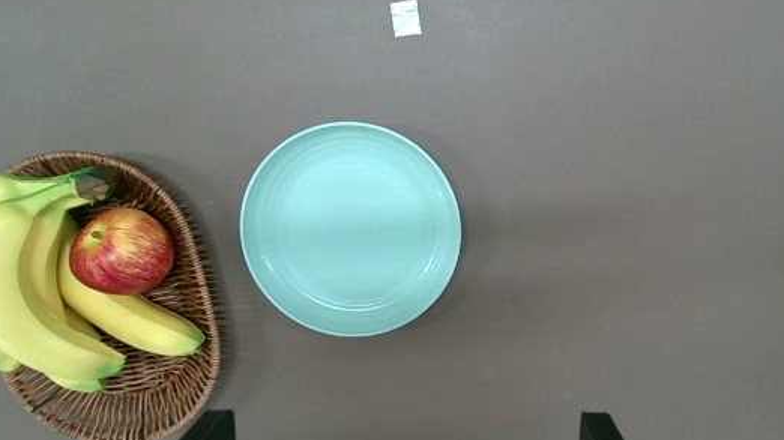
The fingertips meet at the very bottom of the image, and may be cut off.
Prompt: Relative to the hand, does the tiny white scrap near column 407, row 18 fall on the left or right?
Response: left

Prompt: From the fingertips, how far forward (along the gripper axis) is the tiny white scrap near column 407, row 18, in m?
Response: approx. 0.371 m

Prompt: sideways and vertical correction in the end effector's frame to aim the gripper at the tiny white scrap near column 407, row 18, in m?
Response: 0.025 m left and 0.196 m up

